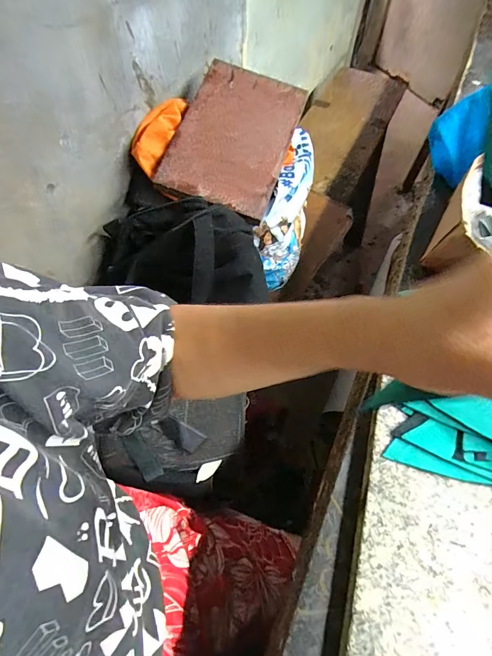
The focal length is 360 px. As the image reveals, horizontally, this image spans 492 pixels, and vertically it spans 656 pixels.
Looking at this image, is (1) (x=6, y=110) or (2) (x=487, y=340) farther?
(1) (x=6, y=110)

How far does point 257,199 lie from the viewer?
556 mm

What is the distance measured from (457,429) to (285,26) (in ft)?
3.218

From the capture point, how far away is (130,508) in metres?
0.387

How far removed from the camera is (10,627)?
0.180 meters

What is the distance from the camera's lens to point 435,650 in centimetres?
25.4

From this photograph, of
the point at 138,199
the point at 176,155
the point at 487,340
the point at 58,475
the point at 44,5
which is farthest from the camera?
the point at 138,199

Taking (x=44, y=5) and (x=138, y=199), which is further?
(x=138, y=199)

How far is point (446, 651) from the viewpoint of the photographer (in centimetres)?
25.4

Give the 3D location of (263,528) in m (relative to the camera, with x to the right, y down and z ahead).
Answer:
(0.025, 0.294, 0.519)

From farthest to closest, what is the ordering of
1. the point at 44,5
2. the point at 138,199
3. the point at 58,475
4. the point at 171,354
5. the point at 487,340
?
the point at 138,199 → the point at 44,5 → the point at 171,354 → the point at 58,475 → the point at 487,340

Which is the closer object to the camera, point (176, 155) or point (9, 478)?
point (9, 478)

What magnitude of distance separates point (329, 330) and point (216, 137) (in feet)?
1.535

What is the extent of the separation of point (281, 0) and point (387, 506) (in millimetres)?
1031

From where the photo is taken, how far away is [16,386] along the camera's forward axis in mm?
191

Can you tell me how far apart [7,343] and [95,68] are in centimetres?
49.3

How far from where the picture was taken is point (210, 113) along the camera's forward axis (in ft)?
1.922

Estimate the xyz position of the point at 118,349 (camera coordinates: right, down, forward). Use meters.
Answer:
(-0.091, 0.016, 0.253)

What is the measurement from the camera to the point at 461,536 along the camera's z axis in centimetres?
29.1

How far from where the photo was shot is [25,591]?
18.6cm

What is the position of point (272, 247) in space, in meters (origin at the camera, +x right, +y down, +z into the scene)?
(0.047, -0.141, 0.622)

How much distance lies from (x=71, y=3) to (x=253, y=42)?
0.582 metres

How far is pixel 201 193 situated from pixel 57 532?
18.58 inches
